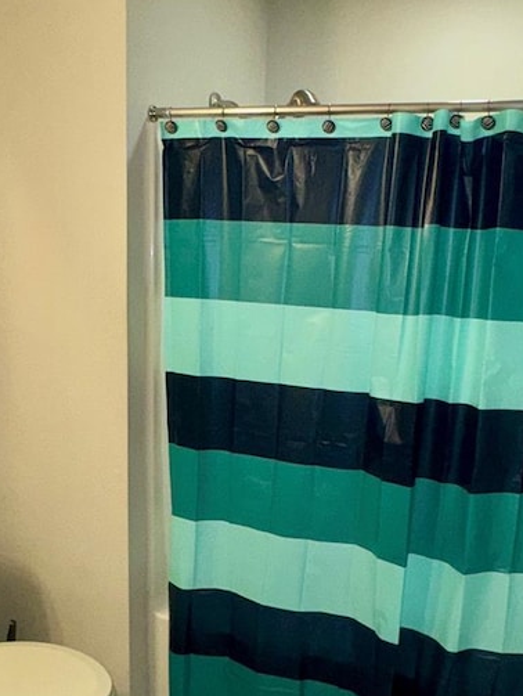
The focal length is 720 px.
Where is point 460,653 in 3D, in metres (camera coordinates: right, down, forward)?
(0.49, 0.75, 1.67)

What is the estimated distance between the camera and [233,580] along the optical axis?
195cm

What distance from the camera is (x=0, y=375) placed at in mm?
2140

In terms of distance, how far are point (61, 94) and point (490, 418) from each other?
52.6 inches

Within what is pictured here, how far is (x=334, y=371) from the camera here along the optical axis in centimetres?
176

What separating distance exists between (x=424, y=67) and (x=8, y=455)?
1.77m

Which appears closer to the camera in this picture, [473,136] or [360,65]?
[473,136]

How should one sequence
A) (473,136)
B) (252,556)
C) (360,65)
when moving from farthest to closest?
(360,65) > (252,556) > (473,136)

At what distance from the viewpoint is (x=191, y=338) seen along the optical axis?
1.91 m

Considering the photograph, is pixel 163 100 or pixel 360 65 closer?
pixel 163 100

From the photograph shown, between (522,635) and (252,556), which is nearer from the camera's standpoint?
(522,635)

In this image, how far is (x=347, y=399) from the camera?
1749 millimetres

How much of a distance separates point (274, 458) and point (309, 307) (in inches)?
15.6

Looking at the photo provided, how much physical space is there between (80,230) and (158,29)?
55cm

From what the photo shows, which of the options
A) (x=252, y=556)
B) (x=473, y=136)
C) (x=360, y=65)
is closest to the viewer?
(x=473, y=136)

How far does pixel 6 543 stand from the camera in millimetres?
2205

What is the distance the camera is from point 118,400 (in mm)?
1984

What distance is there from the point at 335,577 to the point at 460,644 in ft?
1.16

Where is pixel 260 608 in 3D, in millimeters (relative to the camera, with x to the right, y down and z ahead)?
(-3, 711, 1906)

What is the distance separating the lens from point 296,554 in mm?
1847

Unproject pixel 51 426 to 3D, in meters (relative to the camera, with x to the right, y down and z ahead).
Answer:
(-0.59, 0.23, 2.09)

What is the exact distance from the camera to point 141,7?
192 centimetres

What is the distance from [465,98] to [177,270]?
1.15 m
